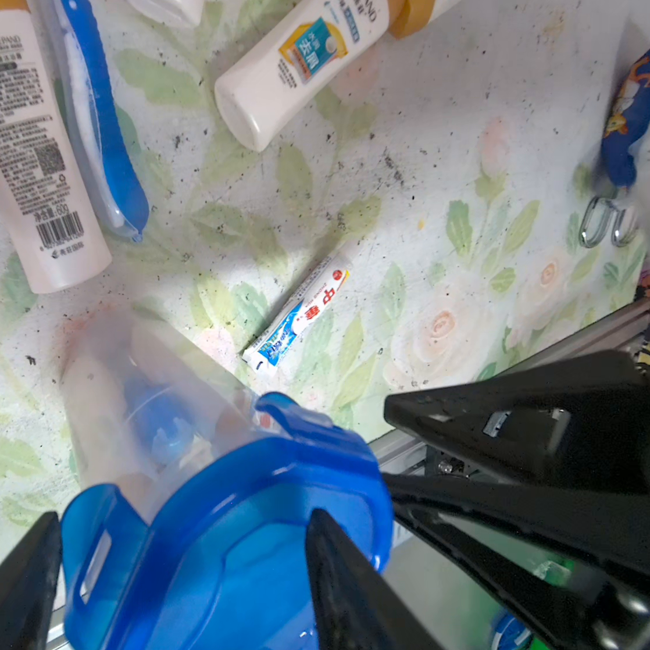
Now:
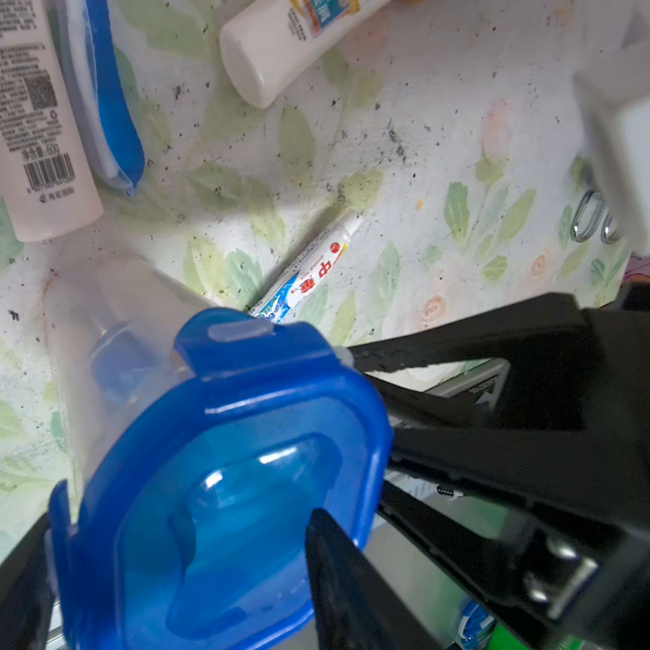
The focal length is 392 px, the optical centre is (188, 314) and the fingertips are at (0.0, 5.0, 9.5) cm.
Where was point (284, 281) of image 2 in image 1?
[289, 309]
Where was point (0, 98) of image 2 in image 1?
[13, 168]
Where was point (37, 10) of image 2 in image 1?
[44, 85]
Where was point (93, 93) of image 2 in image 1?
[98, 153]
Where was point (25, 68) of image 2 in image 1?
[35, 139]
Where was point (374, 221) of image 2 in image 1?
[375, 245]
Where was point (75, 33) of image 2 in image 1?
[80, 101]
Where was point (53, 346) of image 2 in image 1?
[69, 388]
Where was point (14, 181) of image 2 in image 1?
[28, 240]
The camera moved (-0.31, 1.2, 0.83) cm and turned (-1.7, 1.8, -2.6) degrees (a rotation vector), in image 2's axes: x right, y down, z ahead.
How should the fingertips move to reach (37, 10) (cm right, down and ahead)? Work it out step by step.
Match in image 1: (44, 85)
Lens distortion: small
Without the rotation = (44, 85) rotated by (1.7, -1.8, 2.6) degrees = (38, 59)
Shift in y = 59 - 10 = 49 px
Pixels from centre = 59 - 314 = -255 px
Depth = (focal length * move down - pixels from centre * move ahead) / shift = (392 * 1.2 - (-255) * 0.83) / 49 = (470.4 - (-211.65)) / 49 = 682.05 / 49 = 13.9 cm
Right of the camera ≈ -5.4 cm
Down from the camera ≈ -10.1 cm
From the fingertips = (right, down, depth) - fingertips = (-5.4, -10.1, 13.9) - (0.0, 5.0, 9.5) = (-5.4, -15.1, 4.4) cm
Between the fingers? no
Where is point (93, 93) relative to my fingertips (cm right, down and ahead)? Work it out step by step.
Match in image 1: (98, 153)
Lens distortion: small, but non-square pixels can throw off triangulation
Depth ≈ 16.5 cm
Right of the camera ≈ -4.0 cm
Down from the camera ≈ -8.7 cm
From the fingertips = (right, down, depth) - fingertips = (-4.0, -8.7, 16.5) - (0.0, 5.0, 9.5) = (-4.0, -13.7, 7.0) cm
Between the fingers? no
